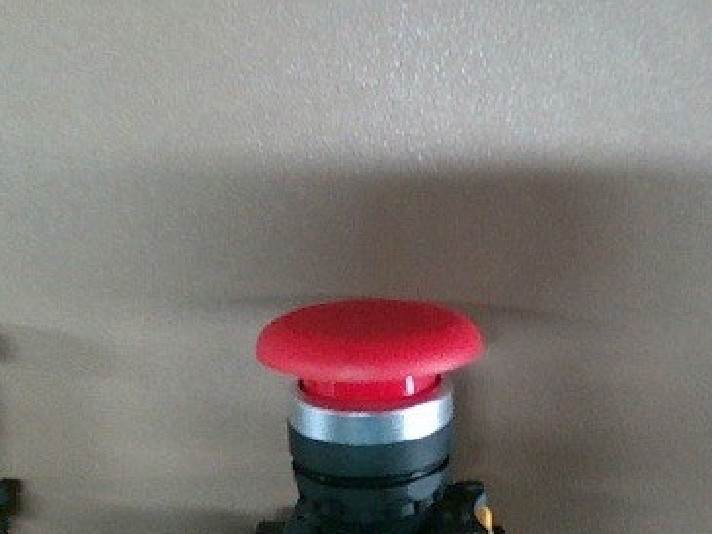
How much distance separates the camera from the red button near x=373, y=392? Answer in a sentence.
The camera is separated from the red button near x=373, y=392 by 5 inches.
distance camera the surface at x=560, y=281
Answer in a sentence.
The surface at x=560, y=281 sits 6 inches from the camera.
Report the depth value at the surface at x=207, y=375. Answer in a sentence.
In this image, the depth of the surface at x=207, y=375 is roughly 6 inches.
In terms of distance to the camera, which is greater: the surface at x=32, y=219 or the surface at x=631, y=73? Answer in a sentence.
As for the surface at x=32, y=219 and the surface at x=631, y=73, the farther away is the surface at x=32, y=219.
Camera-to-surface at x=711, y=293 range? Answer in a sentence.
Relative to the camera, the surface at x=711, y=293 sits at a depth of 5 inches.
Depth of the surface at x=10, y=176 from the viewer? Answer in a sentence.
Seen from the camera, the surface at x=10, y=176 lies at a depth of 7 inches.
